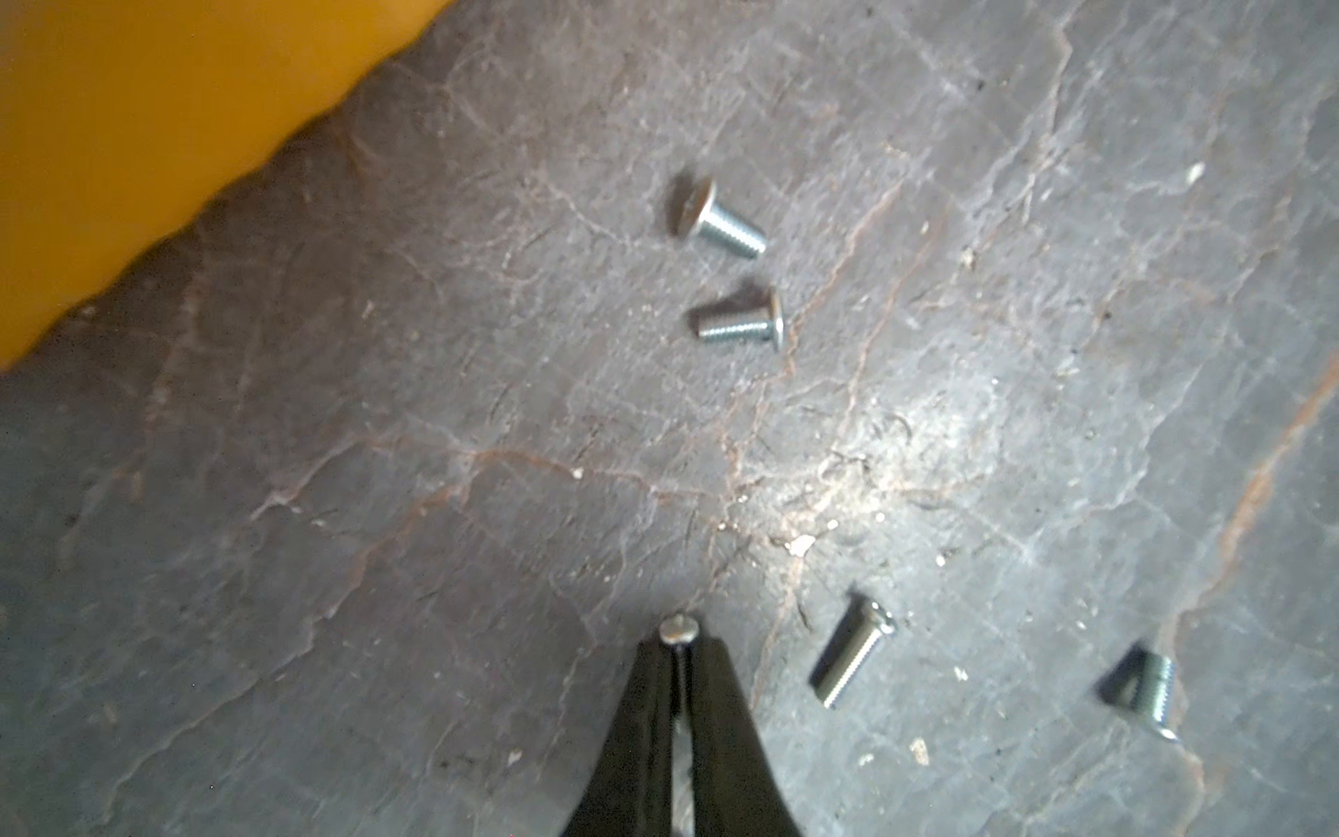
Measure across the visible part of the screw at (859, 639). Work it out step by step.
Real size ≈ 2.3 cm
Edge pixels: (816, 692), (884, 610)
Apparent size = √((884 − 816)² + (692 − 610)²) = 107 px
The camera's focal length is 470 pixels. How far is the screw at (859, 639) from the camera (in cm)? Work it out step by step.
Distance from the camera = focal length × real size ÷ apparent size = 470 × 2.3 ÷ 107 = 10.1 cm
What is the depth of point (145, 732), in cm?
8.8
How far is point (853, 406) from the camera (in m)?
0.10
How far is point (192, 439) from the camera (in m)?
0.08
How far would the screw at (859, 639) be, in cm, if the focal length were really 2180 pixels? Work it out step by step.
Distance from the camera = focal length × real size ÷ apparent size = 2180 × 2.3 ÷ 107 = 46.9 cm
